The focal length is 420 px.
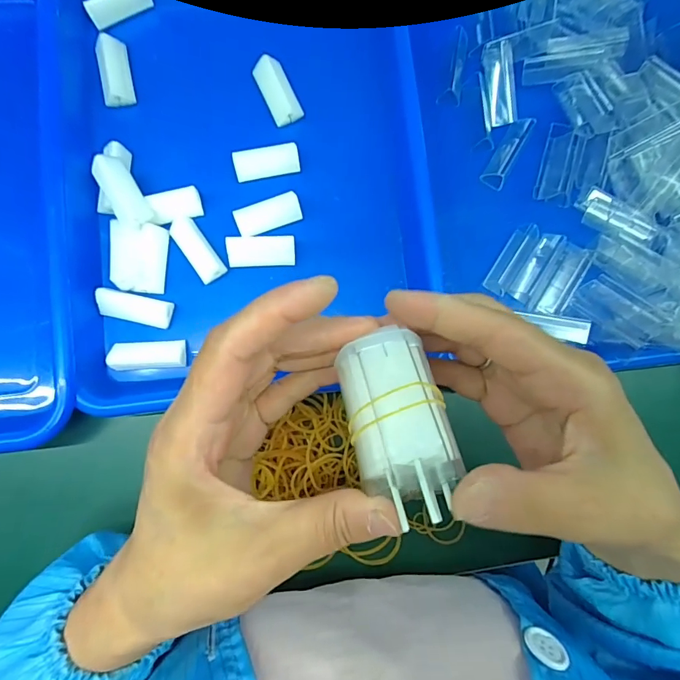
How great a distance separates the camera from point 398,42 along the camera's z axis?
0.990ft

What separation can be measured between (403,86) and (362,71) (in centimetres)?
3.4

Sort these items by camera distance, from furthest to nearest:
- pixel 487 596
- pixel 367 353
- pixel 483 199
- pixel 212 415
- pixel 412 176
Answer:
pixel 483 199
pixel 412 176
pixel 487 596
pixel 367 353
pixel 212 415

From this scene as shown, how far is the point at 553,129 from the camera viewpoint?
319 millimetres

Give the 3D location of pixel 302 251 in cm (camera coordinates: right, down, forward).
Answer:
(-2.6, -6.3, 29.9)

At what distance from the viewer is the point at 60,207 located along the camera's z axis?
0.868 feet

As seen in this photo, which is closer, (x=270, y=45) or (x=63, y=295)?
(x=63, y=295)

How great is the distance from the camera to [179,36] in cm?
31.6

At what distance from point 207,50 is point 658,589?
0.43 m

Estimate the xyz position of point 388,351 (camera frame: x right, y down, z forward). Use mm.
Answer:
(19, 5, 164)

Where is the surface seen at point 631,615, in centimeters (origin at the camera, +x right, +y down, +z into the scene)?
(14.5, 13.7, 20.9)

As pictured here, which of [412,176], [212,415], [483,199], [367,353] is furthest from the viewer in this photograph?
[483,199]

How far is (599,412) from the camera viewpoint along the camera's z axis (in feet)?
0.51

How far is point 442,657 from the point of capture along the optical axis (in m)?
0.19

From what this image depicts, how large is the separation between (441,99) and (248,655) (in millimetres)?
374

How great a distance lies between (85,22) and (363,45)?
0.20 m

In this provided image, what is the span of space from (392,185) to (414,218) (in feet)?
0.10

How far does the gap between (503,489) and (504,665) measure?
11.5 cm

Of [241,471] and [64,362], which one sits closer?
[241,471]

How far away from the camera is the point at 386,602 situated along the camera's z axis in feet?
0.74

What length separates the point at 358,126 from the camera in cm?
30.6

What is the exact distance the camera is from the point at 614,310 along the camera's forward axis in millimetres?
300

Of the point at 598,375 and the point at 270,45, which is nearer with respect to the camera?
the point at 598,375
